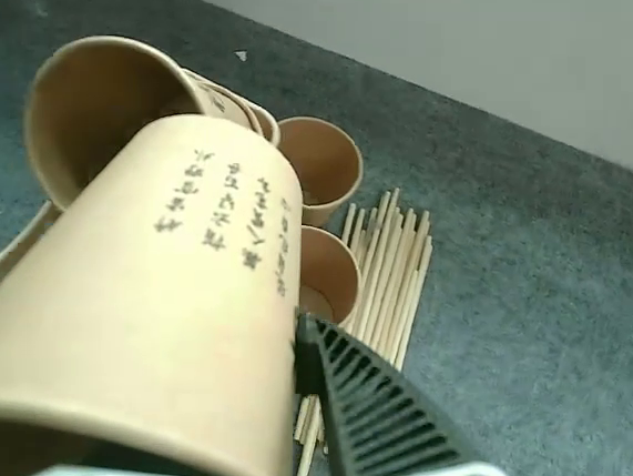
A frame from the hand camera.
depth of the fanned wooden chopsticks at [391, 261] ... 416mm
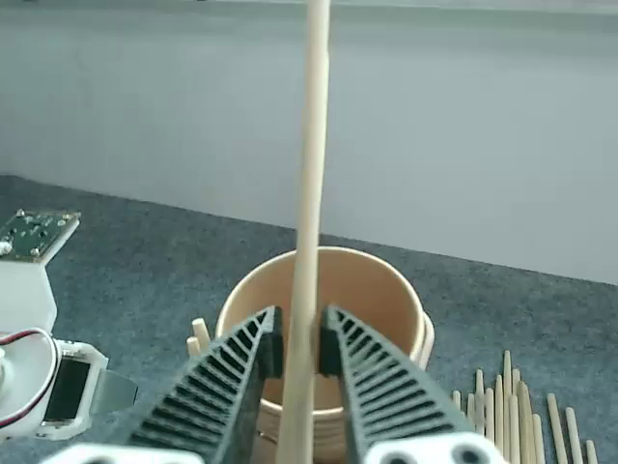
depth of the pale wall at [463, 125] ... 395mm
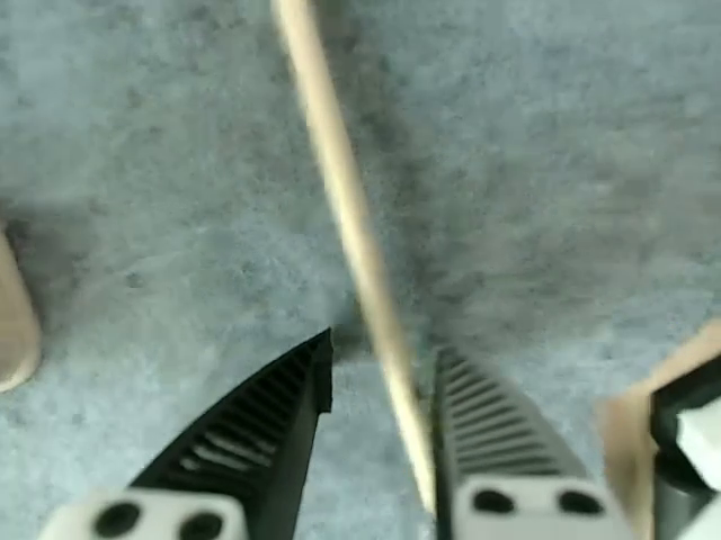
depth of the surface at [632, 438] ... 125mm
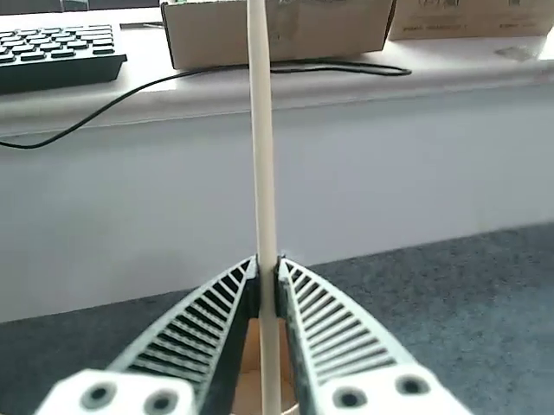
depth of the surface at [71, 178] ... 348mm
